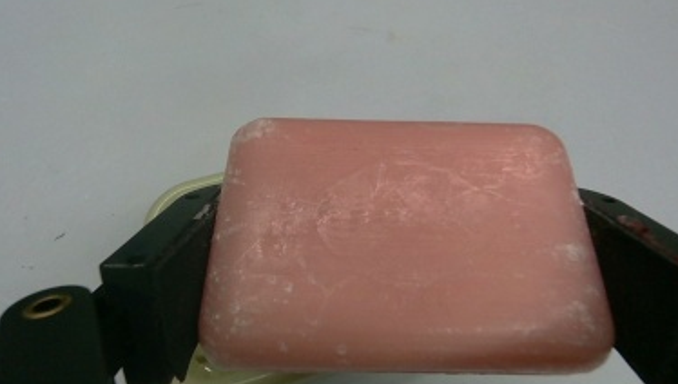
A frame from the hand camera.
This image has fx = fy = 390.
From the lens, the spot at (653, 285) is about 6.4 centimetres away.
Relative to the camera, the spot at (122, 355) sits at a depth of 6.6 centimetres.
Looking through the camera, the spot at (93, 102) is about 21.8 centimetres away.
The z-distance from the camera to the spot at (214, 120) is 21.5 centimetres.
The distance between the lens and the spot at (234, 118) is 21.6 centimetres.
The range from the camera to the spot at (156, 297) is 6.4 centimetres.
From the spot at (234, 118) to the spot at (214, 120) it is 1.1 centimetres.
